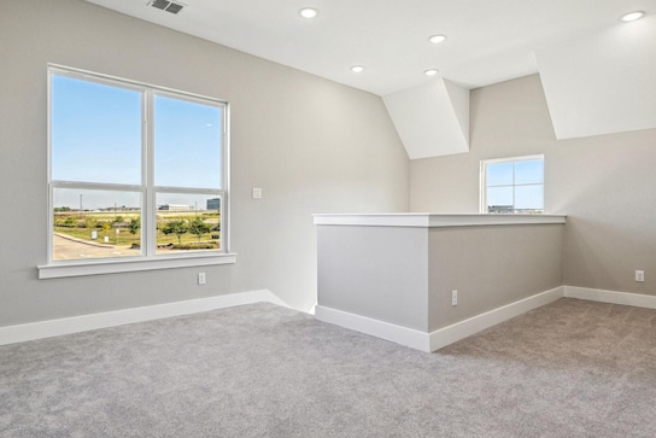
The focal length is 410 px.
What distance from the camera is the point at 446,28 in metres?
3.90

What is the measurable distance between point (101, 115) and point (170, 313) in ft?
6.27

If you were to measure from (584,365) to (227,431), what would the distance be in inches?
90.6

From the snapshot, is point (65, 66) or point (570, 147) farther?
point (570, 147)

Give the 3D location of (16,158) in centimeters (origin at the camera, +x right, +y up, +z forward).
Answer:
(-240, 46, 300)

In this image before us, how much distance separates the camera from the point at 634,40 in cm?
399

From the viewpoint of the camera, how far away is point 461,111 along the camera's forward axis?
5.74 meters

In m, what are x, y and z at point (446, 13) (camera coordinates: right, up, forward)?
(1.03, 1.79, 3.61)

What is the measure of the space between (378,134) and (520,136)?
1.87 meters

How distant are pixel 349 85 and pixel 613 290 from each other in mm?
4020

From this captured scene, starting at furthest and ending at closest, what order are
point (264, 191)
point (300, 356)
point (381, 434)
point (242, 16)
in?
point (264, 191) → point (242, 16) → point (300, 356) → point (381, 434)

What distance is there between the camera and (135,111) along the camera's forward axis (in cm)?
371

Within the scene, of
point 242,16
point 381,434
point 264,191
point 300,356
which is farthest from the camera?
point 264,191

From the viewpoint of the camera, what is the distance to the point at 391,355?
2839 mm

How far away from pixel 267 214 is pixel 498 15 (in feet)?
9.70

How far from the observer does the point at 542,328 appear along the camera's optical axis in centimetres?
359

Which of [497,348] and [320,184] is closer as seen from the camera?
[497,348]

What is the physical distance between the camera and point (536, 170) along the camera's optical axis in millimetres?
5389

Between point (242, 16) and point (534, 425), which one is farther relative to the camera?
point (242, 16)

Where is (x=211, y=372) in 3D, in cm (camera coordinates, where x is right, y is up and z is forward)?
(-73, -95, 250)

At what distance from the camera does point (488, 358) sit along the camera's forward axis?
280 cm

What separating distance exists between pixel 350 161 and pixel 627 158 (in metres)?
3.13

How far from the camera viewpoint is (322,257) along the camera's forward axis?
3794 mm
